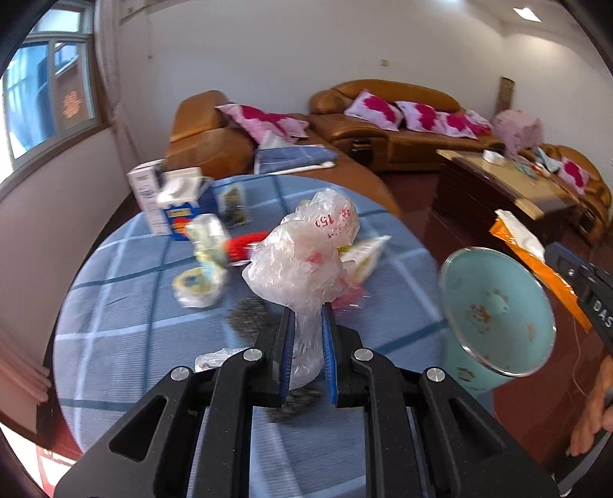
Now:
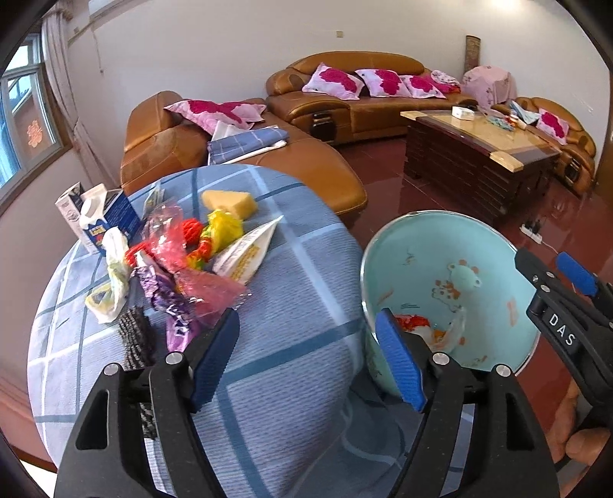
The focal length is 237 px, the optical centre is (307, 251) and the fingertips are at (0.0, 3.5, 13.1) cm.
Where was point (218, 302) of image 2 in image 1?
[345, 298]
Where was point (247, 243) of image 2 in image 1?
[363, 253]
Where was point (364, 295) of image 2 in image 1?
[445, 303]
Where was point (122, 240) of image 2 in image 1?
[220, 227]
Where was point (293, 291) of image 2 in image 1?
[400, 295]
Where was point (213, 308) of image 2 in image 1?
[341, 302]
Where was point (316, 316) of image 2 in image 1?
[420, 314]
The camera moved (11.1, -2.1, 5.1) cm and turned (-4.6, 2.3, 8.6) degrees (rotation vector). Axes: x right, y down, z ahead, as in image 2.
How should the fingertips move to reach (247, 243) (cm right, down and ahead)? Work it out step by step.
Match in image 1: (363, 253)
Lens distortion: small
With the camera's turn undone = (363, 253) rotated by (4.6, -2.3, -8.6) degrees = (352, 226)
Parallax in x = 352 - 247 = 105 px
Pixels from centre = 352 - 307 = 45 px
Depth = (focal length * move right - pixels from centre * move ahead) / parallax = (237 * 11.1 - 45 * 5.1) / 105 = (2630.7 - 229.5) / 105 = 2401.2 / 105 = 22.9 cm
Right of the camera = (x - centre x) * depth / focal length = (247 - 307) * 22.9 / 237 = -5.8 cm
Down from the camera = (y - centre y) * depth / focal length = (243 - 251) * 22.9 / 237 = -0.8 cm
From the fingertips = (right, down, depth) - fingertips = (-5.8, -0.8, 22.9) - (0.0, 3.5, 13.1) = (-5.8, -4.3, 9.8) cm
If I closed now, would that point be between the fingertips? no
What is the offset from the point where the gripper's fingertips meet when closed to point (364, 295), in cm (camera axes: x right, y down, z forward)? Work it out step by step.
Match in image 1: (445, 303)
Lens distortion: too large to triangulate
Estimated depth: about 20.2 cm
Right of the camera: about 5.0 cm
Down from the camera: about 3.8 cm
From the fingertips = (right, down, depth) - fingertips = (5.0, 3.8, 20.2) - (0.0, 3.5, 13.1) = (5.0, 0.3, 7.1) cm
If I closed now, would that point be between the fingertips? no
